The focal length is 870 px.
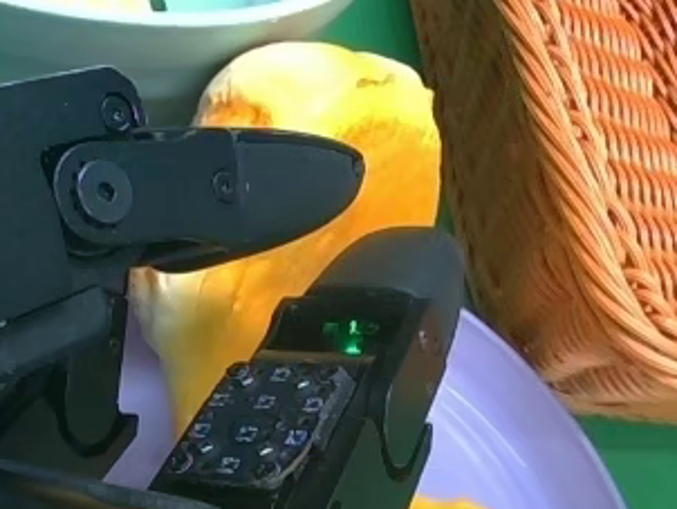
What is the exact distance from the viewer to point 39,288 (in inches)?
4.19

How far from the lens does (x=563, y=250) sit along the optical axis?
226 millimetres

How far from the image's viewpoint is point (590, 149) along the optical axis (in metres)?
0.23

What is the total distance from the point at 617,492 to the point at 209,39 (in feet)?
0.56

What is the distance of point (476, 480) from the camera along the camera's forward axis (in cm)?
24.9

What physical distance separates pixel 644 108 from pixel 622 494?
18.9 cm

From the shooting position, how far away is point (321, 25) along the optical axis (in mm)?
194

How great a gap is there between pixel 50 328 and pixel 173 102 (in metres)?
0.09

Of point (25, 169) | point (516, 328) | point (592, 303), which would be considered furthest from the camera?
point (516, 328)

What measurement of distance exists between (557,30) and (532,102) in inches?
0.92

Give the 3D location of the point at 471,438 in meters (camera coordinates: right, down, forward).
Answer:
(0.039, 0.054, 0.255)

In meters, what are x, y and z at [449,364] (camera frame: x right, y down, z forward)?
(0.033, 0.033, 0.264)

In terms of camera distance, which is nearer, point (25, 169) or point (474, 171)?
point (25, 169)

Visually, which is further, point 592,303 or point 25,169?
point 592,303

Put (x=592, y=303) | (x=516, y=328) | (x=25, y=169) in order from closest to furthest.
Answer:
(x=25, y=169)
(x=592, y=303)
(x=516, y=328)

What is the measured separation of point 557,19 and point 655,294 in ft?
0.28

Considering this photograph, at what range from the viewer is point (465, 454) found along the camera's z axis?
252 mm

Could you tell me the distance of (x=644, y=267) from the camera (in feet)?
0.68

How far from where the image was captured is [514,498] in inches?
9.82

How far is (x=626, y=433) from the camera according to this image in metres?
0.29

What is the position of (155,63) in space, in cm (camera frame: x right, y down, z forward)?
(-3.5, -3.7, 17.2)

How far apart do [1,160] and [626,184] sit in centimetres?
29.7
